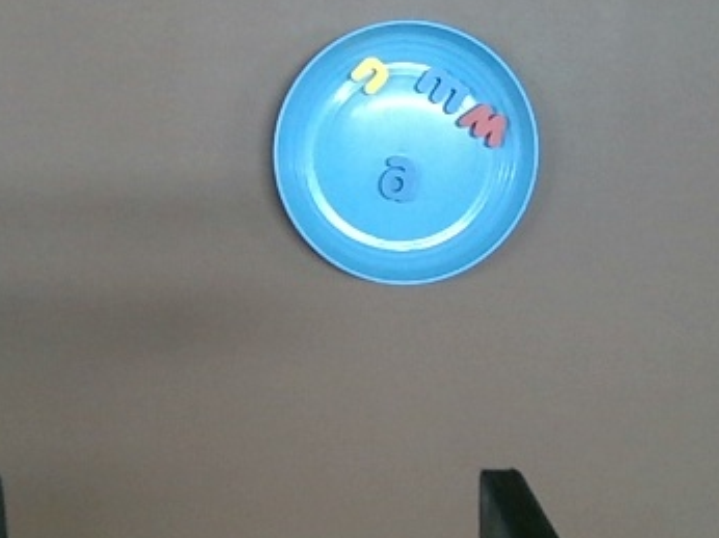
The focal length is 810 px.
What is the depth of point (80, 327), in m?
0.636
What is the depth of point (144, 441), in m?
0.645
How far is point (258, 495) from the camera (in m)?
0.649
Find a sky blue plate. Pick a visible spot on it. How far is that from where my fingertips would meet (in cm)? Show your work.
Where the fingertips would meet: pixel (244, 482), depth ≈ 16.4 cm
Sky blue plate: pixel (406, 129), depth ≈ 61.9 cm
Ahead = object depth - fingertip depth = 61.9 - 16.4 = 45.5 cm
Right of the fingertips ≈ 9.4 cm
Down from the fingertips ≈ -10.6 cm
Straight-line distance = sqrt(ahead^2 + right^2 + down^2) = sqrt(45.5^2 + 9.4^2 + (-10.6)^2) = 47.7 cm
